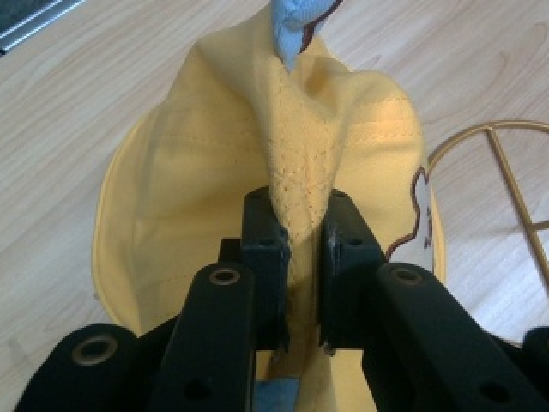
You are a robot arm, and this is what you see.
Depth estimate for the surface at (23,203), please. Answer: 26.0 cm
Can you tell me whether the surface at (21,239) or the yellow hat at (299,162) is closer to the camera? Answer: The yellow hat at (299,162)
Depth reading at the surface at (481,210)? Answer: 26.4 cm
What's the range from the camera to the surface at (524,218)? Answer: 26.2 cm
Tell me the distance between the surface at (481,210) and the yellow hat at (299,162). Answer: 21.9 cm
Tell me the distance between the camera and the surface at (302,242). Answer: 9.1 cm
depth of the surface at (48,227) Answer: 25.7 cm
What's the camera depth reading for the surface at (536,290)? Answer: 25.4 cm
